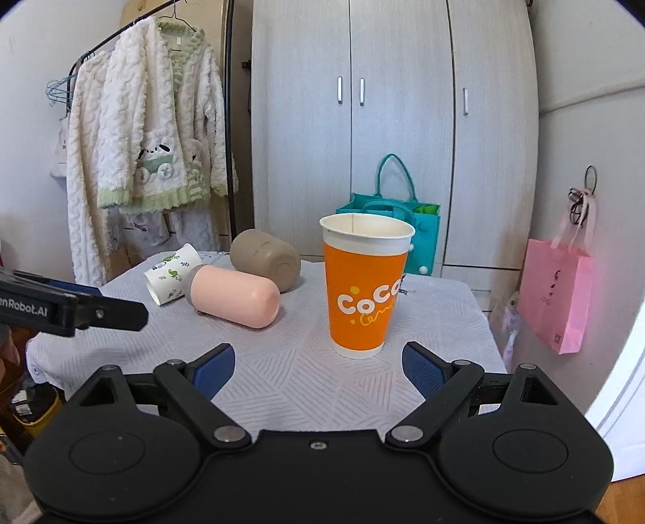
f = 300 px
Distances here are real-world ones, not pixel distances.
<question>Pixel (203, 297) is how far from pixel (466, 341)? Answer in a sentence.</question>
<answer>The actual distance between pixel (466, 341) and pixel (203, 297) is close to 31.7 centimeters.</answer>
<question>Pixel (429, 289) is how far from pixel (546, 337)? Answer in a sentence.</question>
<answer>The actual distance between pixel (546, 337) and pixel (429, 289) is close to 50.8 centimeters.</answer>
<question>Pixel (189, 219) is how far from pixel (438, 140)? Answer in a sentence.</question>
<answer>The actual distance between pixel (438, 140) and pixel (189, 219) is close to 94.3 centimeters.</answer>
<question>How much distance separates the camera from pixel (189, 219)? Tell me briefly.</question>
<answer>The distance between the lens and pixel (189, 219) is 107.1 centimeters.</answer>
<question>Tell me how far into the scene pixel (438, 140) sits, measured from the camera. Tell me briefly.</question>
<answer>Pixel (438, 140) sits 86.1 centimeters from the camera.</answer>
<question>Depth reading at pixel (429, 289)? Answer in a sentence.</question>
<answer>Relative to the camera, pixel (429, 289) sits at a depth of 44.9 centimeters.</answer>
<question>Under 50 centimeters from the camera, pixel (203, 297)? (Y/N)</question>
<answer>Y.</answer>
